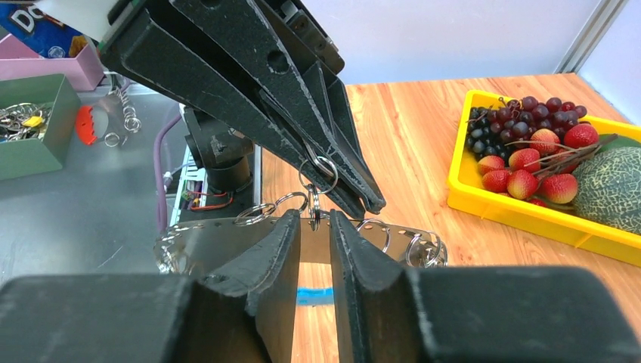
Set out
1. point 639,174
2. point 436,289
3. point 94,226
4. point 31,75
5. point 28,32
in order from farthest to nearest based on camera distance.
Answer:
1. point 31,75
2. point 28,32
3. point 94,226
4. point 639,174
5. point 436,289

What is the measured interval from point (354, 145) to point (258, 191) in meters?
0.349

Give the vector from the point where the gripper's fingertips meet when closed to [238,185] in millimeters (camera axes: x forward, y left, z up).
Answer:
(333, 111, 9)

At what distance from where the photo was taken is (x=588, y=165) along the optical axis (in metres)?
0.429

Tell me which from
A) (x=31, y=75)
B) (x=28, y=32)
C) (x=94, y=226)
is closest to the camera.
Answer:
(x=94, y=226)

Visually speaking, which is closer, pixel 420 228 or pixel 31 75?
pixel 420 228

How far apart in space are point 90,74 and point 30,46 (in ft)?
0.307

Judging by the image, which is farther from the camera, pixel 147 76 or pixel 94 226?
pixel 94 226

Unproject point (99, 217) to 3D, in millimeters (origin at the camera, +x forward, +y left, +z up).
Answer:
(470, 318, -55)

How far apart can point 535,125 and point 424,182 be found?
186 mm

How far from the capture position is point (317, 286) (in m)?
0.408

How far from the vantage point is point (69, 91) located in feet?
1.963

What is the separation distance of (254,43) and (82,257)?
452 millimetres

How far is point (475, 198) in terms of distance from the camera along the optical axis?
0.439m

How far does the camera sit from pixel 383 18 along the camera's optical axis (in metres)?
0.642

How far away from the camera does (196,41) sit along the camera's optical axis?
0.393 feet

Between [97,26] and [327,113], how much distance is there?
0.318 ft

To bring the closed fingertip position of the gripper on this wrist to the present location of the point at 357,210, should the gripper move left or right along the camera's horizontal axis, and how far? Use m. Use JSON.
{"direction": "right", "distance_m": 0.025}

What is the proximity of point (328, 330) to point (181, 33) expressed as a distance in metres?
0.353

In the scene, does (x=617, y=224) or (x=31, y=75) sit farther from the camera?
(x=31, y=75)

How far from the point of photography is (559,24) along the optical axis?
68.7 centimetres

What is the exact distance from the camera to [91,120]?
0.599 meters

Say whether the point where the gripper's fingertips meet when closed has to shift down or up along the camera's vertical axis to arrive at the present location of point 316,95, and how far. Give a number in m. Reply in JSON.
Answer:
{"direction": "up", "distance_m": 0.060}

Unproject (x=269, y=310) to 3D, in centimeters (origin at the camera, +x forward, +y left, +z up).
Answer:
(6.6, 1.0, -2.7)

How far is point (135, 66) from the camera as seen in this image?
0.116 m

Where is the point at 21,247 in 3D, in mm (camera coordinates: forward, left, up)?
(438, 404, -93)

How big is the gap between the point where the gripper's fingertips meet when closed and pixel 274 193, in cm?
36.0
